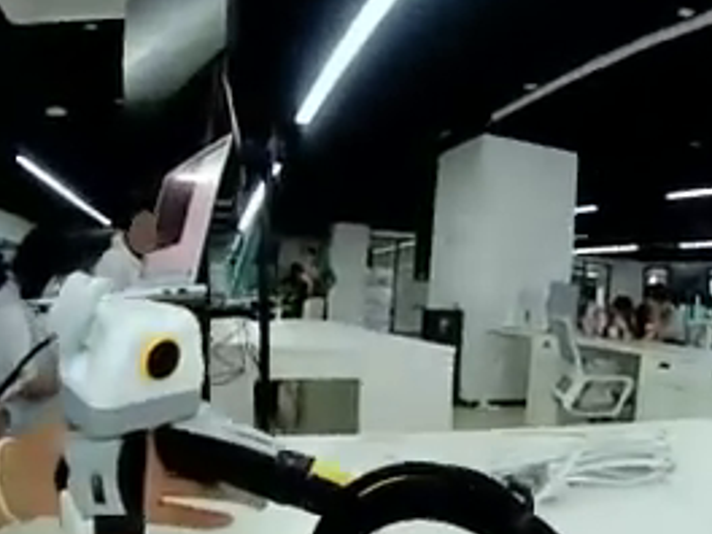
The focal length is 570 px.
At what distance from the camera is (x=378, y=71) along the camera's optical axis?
4.40 m

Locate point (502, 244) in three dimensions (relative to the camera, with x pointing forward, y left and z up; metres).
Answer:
(4.825, -1.255, 0.213)

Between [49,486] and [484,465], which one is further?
[484,465]

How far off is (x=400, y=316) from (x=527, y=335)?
1621 millimetres

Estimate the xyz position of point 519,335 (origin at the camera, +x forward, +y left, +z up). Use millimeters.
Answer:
(4346, -1283, -533)

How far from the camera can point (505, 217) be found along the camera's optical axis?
4873 millimetres

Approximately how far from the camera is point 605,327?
424.1 cm

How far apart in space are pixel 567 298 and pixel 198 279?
11.481ft

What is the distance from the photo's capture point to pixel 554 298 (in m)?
3.91

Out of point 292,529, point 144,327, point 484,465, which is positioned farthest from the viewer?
point 484,465

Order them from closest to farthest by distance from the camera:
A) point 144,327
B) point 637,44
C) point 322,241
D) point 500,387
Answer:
point 144,327 < point 637,44 < point 500,387 < point 322,241

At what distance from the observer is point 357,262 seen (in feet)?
18.66

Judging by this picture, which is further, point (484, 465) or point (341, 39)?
point (341, 39)

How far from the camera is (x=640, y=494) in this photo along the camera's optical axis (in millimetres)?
475

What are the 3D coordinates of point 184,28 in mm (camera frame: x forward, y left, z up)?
(882, 304, 410)

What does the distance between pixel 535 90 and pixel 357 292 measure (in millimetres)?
2580

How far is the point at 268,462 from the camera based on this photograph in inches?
12.26

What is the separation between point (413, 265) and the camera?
5607mm

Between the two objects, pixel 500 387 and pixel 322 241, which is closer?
pixel 500 387

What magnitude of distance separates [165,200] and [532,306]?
4009 mm

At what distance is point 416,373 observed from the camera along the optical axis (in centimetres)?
225.6

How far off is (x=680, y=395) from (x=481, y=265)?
2.47 meters

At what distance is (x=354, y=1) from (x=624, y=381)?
2826 mm
